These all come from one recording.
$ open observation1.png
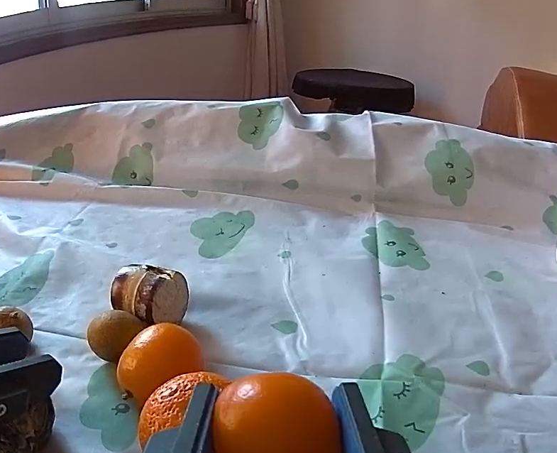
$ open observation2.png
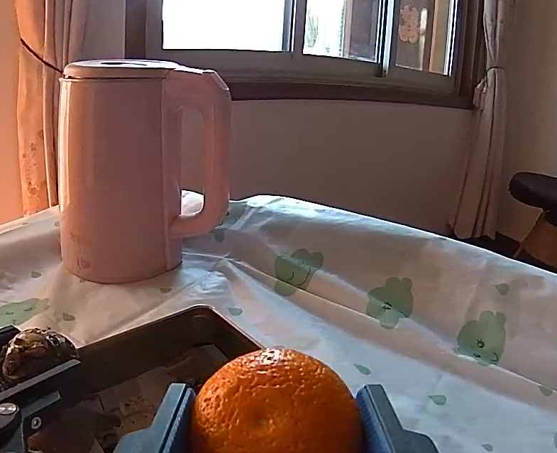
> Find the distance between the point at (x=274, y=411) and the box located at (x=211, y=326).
About 8.7 inches
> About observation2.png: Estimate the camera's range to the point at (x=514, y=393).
About 11.3 inches
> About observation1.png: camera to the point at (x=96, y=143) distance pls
About 16.0 inches
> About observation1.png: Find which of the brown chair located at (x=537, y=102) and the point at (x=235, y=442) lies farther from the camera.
The brown chair located at (x=537, y=102)
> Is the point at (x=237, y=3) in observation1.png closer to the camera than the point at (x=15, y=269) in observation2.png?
No
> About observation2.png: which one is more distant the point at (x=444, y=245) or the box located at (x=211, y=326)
The point at (x=444, y=245)
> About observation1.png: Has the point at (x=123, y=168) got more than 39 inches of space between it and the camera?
No
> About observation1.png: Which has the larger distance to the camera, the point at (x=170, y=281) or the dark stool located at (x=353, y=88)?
The dark stool located at (x=353, y=88)
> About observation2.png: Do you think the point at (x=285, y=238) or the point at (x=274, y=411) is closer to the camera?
The point at (x=274, y=411)
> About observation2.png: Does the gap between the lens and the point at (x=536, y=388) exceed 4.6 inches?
Yes
